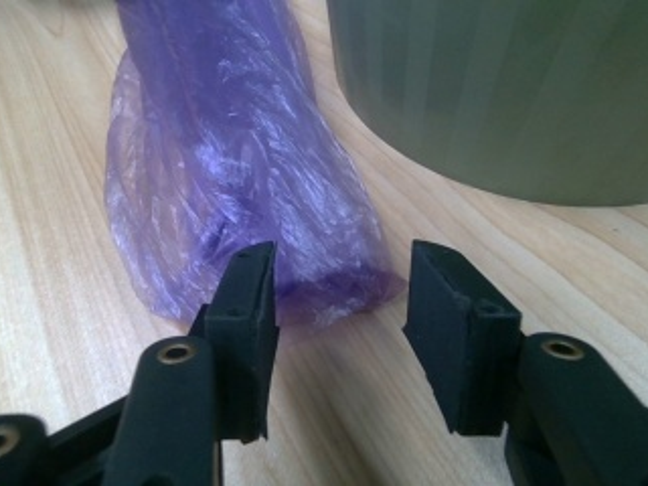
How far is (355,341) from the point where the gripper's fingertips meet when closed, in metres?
0.02

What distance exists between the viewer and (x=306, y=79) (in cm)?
16.9

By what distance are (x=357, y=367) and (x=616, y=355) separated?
0.214 ft

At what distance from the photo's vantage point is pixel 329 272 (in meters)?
0.10

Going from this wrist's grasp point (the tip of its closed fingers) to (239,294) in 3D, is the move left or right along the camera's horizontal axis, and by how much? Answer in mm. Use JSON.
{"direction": "left", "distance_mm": 18}

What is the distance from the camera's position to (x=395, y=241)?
128 millimetres

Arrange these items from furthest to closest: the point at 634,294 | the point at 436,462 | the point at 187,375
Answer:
1. the point at 634,294
2. the point at 436,462
3. the point at 187,375

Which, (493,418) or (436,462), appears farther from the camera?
(436,462)

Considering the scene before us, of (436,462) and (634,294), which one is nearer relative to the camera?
(436,462)

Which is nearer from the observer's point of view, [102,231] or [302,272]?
[302,272]

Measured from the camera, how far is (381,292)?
105mm

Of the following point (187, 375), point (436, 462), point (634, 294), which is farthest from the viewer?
point (634, 294)

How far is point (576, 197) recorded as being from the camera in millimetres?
136

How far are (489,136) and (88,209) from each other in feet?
0.43

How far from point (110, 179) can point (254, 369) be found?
0.11 metres

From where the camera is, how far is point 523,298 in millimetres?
123

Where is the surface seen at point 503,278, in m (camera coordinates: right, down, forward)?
(0.051, 0.010, 0.127)

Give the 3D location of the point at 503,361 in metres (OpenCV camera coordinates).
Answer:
(0.029, 0.019, 0.071)

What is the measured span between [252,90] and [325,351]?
9.2 centimetres

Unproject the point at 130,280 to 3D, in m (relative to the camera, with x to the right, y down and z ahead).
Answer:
(-0.055, 0.011, 0.123)

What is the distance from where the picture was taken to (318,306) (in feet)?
0.33

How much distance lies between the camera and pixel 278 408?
0.359 feet

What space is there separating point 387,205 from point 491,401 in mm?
80

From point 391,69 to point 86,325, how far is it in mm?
116

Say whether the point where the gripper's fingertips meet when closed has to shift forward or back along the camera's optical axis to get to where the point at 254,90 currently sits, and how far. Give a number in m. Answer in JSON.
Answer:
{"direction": "forward", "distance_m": 0.040}

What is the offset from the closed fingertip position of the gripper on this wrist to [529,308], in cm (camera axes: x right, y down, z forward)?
(5.2, 1.1, 0.9)

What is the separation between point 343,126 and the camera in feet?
0.54
